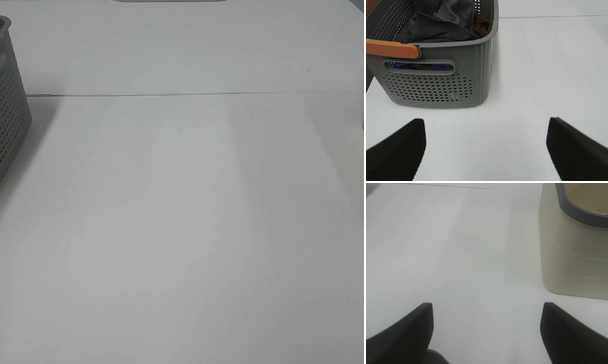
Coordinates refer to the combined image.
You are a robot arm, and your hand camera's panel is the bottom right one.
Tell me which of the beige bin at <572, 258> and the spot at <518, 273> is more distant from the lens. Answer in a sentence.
Between the beige bin at <572, 258> and the spot at <518, 273>, the one lying at greater depth is the spot at <518, 273>.

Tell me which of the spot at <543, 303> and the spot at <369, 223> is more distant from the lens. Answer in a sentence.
Between the spot at <543, 303> and the spot at <369, 223>, the one lying at greater depth is the spot at <369, 223>.

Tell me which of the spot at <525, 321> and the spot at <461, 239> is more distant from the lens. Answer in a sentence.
Between the spot at <525, 321> and the spot at <461, 239>, the one lying at greater depth is the spot at <461, 239>.

